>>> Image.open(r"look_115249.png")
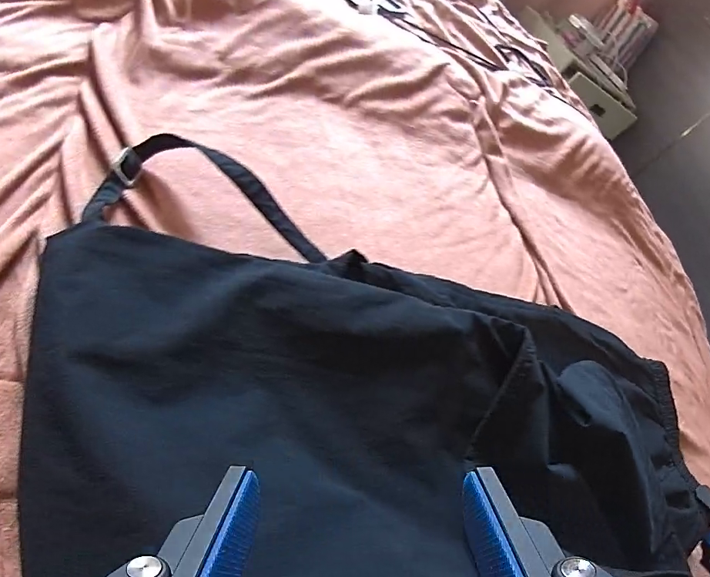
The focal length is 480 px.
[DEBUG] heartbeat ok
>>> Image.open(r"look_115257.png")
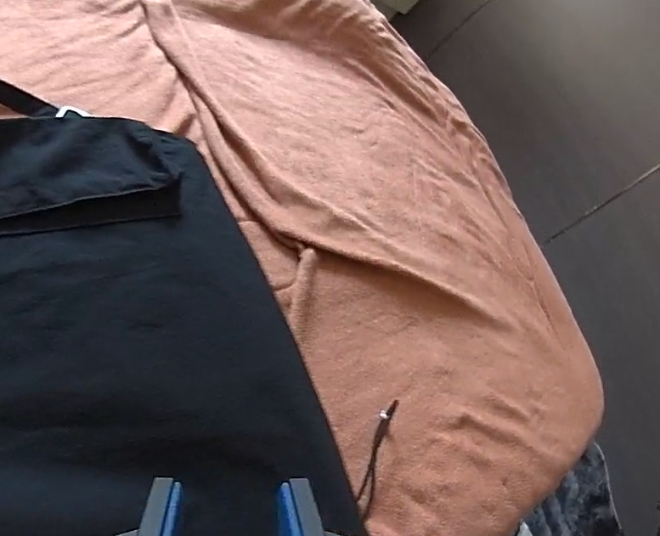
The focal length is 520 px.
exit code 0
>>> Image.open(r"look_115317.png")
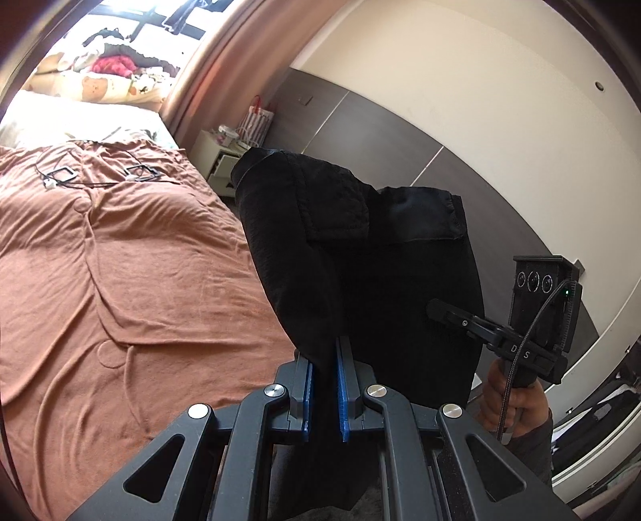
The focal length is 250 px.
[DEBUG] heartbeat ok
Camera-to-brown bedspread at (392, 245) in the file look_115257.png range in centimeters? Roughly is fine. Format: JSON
{"answer_cm": 42}

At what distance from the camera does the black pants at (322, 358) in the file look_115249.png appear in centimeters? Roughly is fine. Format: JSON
{"answer_cm": 22}

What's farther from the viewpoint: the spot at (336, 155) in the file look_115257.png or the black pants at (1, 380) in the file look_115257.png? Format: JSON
{"answer": "spot at (336, 155) in the file look_115257.png"}

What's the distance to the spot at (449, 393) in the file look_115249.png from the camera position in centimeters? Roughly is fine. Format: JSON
{"answer_cm": 25}

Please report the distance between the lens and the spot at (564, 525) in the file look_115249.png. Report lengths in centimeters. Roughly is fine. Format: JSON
{"answer_cm": 23}

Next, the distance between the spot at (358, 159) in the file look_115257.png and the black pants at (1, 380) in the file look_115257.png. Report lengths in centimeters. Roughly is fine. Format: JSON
{"answer_cm": 37}

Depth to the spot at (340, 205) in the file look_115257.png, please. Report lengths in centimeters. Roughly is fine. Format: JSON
{"answer_cm": 41}

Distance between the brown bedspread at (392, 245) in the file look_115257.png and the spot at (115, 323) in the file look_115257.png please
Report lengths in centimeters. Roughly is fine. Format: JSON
{"answer_cm": 27}

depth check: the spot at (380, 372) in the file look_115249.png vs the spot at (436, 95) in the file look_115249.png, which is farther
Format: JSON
{"answer": "spot at (436, 95) in the file look_115249.png"}

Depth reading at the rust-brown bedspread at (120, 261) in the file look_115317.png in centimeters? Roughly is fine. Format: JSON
{"answer_cm": 37}

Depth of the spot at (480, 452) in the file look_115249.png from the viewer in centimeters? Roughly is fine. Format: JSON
{"answer_cm": 25}

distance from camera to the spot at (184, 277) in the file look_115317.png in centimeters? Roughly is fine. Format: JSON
{"answer_cm": 45}

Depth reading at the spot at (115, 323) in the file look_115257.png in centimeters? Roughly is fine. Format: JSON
{"answer_cm": 20}

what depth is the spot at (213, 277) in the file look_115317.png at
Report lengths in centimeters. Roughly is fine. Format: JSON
{"answer_cm": 51}

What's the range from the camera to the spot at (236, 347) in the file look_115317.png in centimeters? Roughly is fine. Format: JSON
{"answer_cm": 42}

